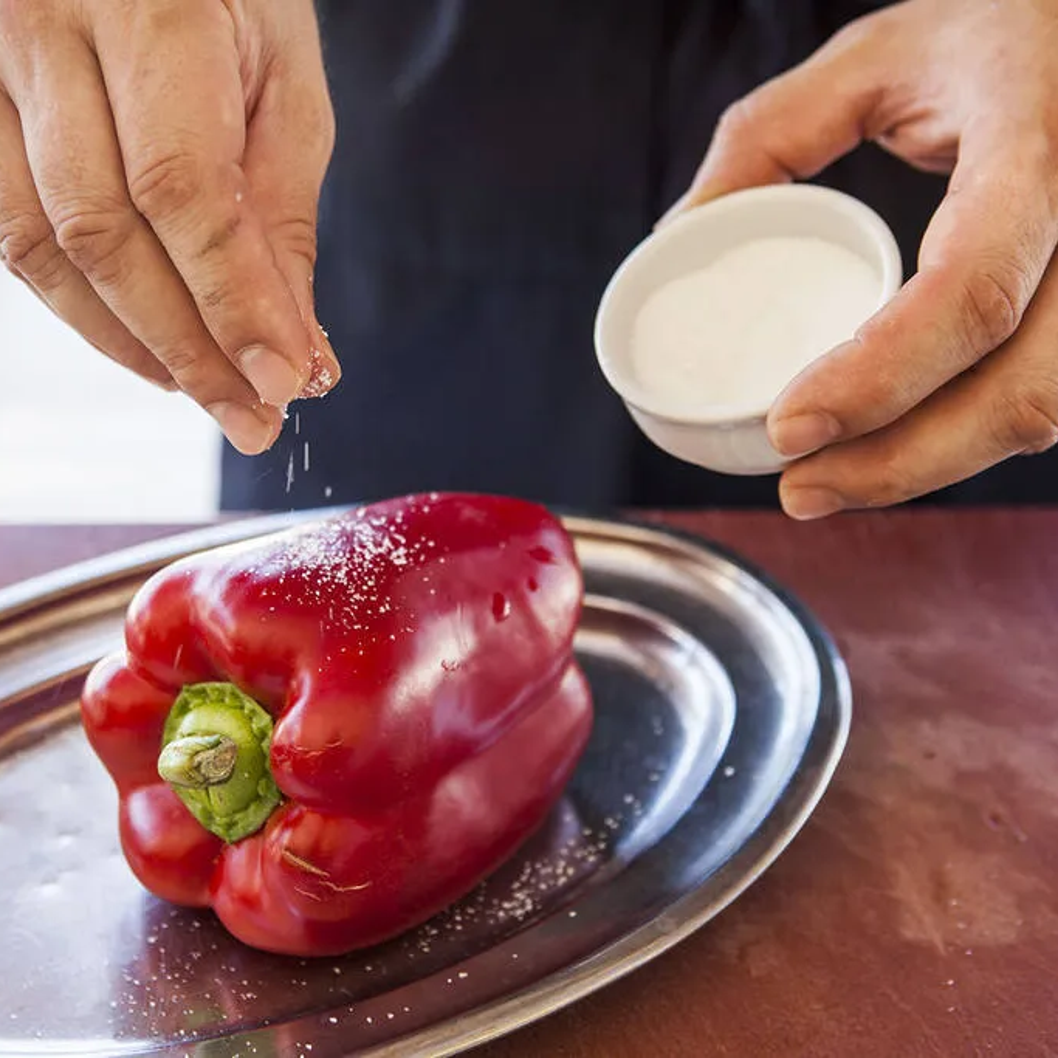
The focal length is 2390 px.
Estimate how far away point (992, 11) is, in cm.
49.2
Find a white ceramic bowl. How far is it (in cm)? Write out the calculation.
Pixel: (697, 251)
Edges: (642, 428), (815, 188)
Span in the image = sqrt((815 - 642)^2 + (428 - 188)^2) = 296 px
Real span ≈ 6.2 cm
Depth = focal length * real span / span in the image = 2390 * 6.2 / 296 = 50.1 cm
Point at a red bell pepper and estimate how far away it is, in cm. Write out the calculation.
Pixel: (347, 717)
Edges: (124, 846), (581, 580)
Span in the image = sqrt((581 - 124)^2 + (846 - 580)^2) = 529 px
Real span ≈ 10.3 cm
Depth = focal length * real span / span in the image = 2390 * 10.3 / 529 = 46.5 cm
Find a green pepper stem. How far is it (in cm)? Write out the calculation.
Pixel: (220, 758)
Edges: (200, 683), (242, 838)
Span in the image = sqrt((242 - 200)^2 + (838 - 683)^2) = 161 px
Real span ≈ 3.1 cm
Depth = focal length * real span / span in the image = 2390 * 3.1 / 161 = 46.0 cm
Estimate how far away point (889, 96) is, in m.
0.513
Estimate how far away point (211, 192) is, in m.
0.420
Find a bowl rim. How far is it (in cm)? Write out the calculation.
Pixel: (708, 217)
Edges: (600, 370), (863, 202)
Span in the image = sqrt((863 - 600)^2 + (370 - 202)^2) = 312 px
Real span ≈ 6.4 cm
Depth = focal length * real span / span in the image = 2390 * 6.4 / 312 = 49.0 cm
